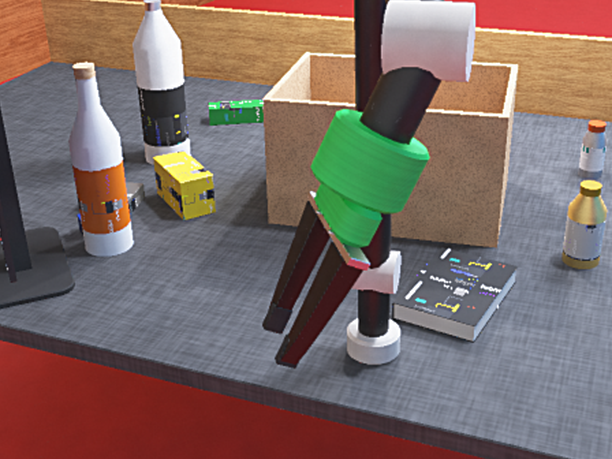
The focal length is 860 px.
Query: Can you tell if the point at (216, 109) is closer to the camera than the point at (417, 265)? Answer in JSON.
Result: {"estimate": false}
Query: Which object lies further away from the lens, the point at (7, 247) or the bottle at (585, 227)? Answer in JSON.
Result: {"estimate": "bottle at (585, 227)"}
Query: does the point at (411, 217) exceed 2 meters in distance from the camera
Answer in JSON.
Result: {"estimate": false}
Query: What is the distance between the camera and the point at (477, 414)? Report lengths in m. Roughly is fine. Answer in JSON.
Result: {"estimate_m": 1.0}
